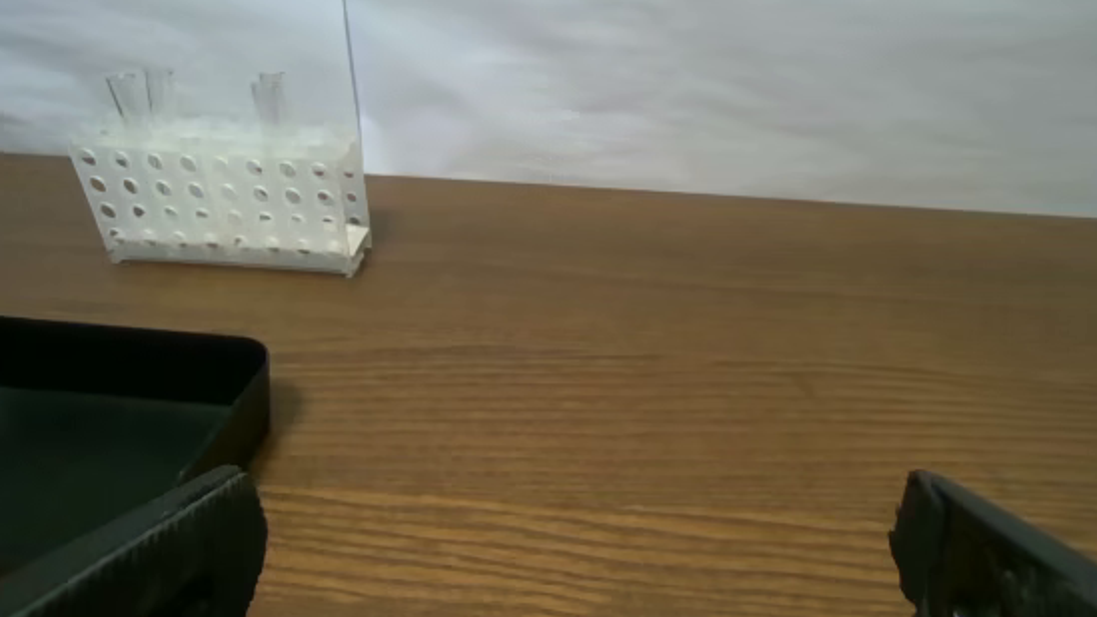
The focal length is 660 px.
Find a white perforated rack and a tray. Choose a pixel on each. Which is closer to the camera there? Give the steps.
White perforated rack: at (212, 190), depth ≈ 43.7 cm
Tray: at (92, 412), depth ≈ 33.6 cm
Compare the depths: 33.6 < 43.7
Answer: tray
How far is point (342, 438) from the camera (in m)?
0.335
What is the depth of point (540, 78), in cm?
57.2
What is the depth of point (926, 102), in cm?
56.9
